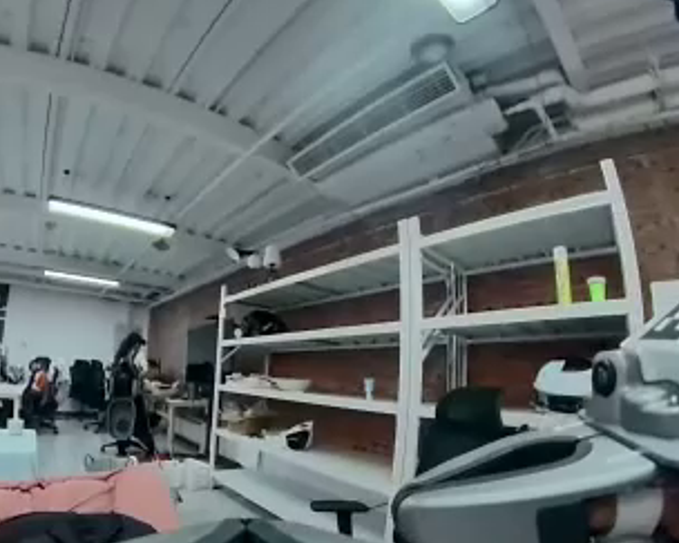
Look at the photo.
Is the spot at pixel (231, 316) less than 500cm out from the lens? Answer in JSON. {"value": true}
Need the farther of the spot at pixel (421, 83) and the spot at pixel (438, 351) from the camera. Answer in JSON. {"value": "spot at pixel (438, 351)"}
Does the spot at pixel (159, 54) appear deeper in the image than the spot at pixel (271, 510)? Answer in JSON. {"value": false}
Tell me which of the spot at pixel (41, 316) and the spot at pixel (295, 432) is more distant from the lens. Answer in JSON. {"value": "spot at pixel (41, 316)"}
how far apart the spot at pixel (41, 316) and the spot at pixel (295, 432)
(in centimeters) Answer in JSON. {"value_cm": 490}
